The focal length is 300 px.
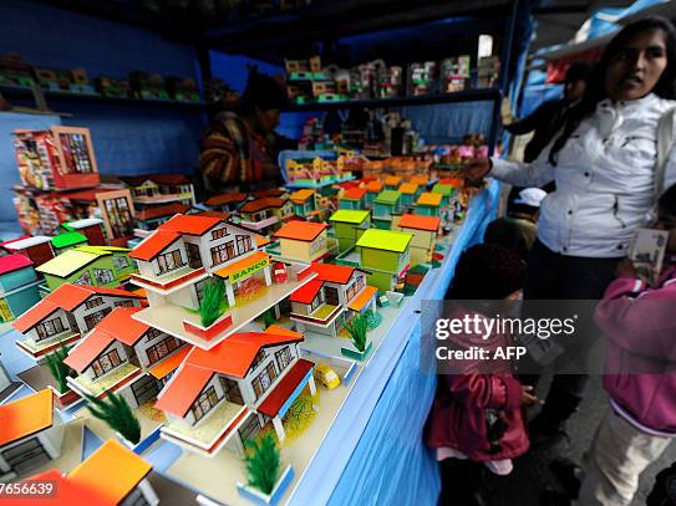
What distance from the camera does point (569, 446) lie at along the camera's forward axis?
1.75 meters

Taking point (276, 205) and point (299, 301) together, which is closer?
point (299, 301)

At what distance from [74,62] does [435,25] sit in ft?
12.7

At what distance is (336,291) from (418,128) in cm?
394

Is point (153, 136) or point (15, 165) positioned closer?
point (15, 165)

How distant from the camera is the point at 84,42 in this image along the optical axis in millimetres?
2897

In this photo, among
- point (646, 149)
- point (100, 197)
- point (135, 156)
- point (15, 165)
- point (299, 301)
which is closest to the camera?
point (299, 301)

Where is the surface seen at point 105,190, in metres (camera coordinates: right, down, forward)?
(-1.35, -0.36, 1.84)

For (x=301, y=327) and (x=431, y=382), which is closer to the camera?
(x=301, y=327)

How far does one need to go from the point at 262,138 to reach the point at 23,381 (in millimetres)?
2579

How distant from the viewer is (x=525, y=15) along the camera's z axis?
10.6 feet

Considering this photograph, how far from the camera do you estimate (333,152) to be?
10.5ft

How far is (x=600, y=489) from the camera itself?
1.28 meters

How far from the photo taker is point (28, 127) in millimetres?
2020

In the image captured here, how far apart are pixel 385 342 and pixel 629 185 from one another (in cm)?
141

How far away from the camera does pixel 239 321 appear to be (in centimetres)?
77

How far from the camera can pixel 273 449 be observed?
0.63 meters

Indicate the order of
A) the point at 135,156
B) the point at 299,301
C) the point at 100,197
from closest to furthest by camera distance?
the point at 299,301, the point at 100,197, the point at 135,156

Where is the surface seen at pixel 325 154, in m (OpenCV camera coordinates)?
(-0.12, -1.00, 3.11)

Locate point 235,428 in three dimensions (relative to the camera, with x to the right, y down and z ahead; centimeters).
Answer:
(-21, 37, 65)

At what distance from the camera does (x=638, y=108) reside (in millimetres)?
1328

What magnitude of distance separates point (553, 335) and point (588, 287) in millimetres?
373

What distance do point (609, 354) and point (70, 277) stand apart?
2.19 meters
